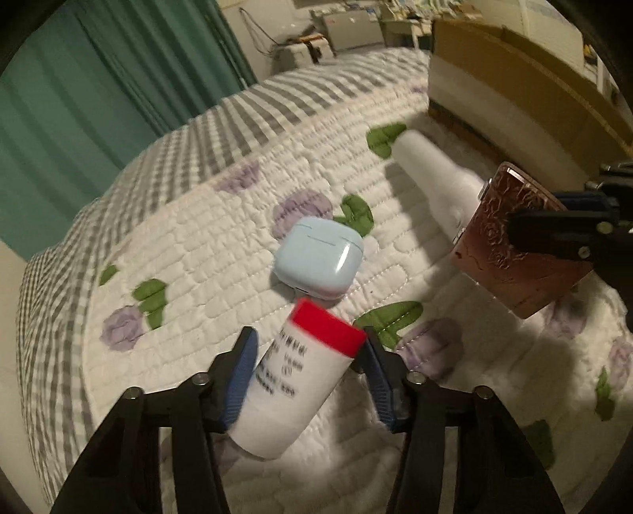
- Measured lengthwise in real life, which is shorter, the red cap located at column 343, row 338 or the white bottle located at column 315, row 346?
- The red cap.
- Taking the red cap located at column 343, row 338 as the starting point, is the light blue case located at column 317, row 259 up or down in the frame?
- Up.
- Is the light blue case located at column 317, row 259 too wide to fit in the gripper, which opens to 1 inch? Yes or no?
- Yes.
